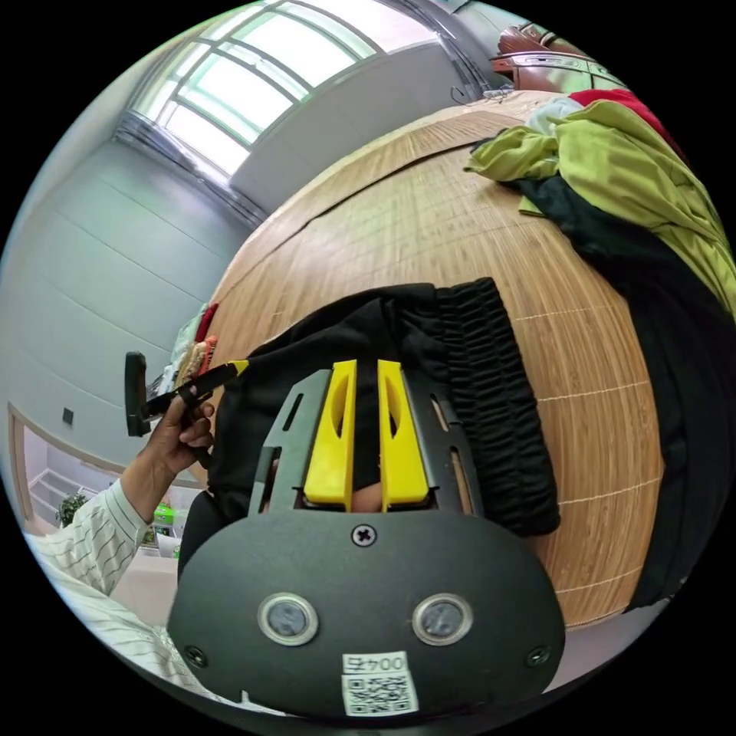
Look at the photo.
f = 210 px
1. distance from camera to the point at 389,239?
Maybe 332 millimeters.
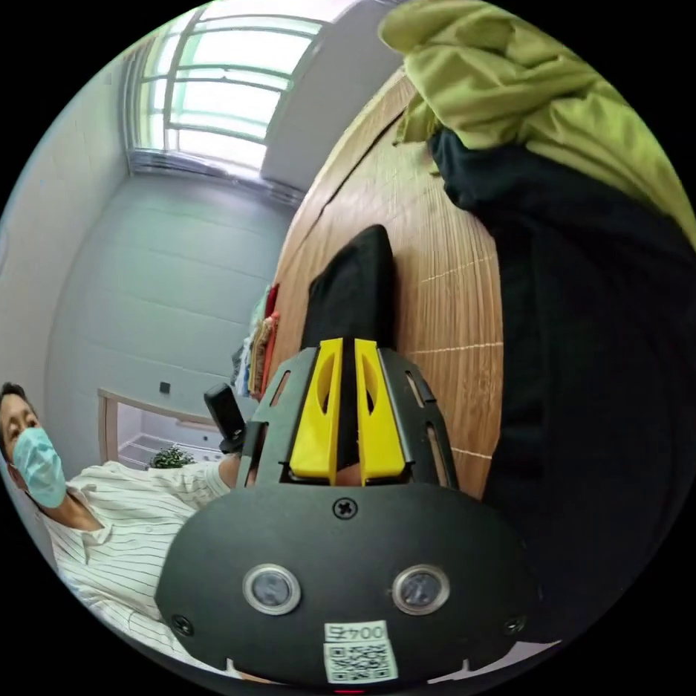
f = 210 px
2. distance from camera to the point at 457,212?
Maybe 187 millimeters.
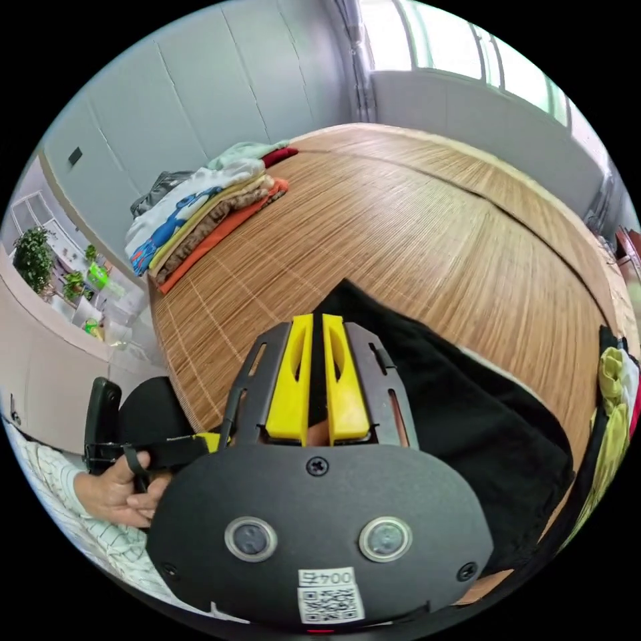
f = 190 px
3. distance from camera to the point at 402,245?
Maybe 312 millimeters.
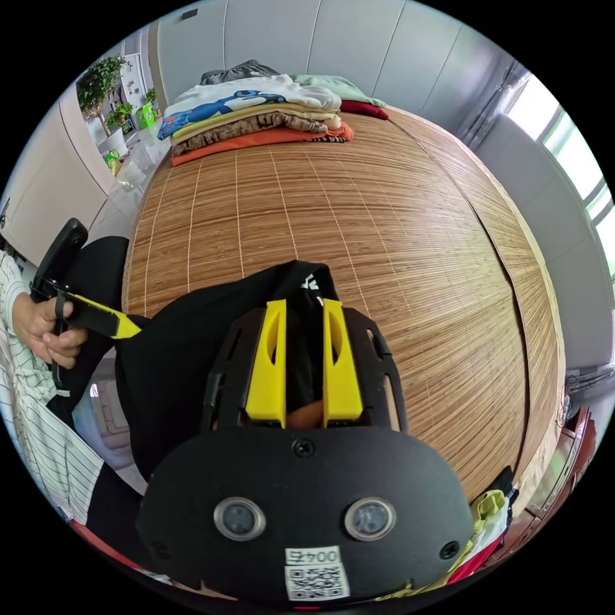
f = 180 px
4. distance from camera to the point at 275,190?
Maybe 281 millimeters.
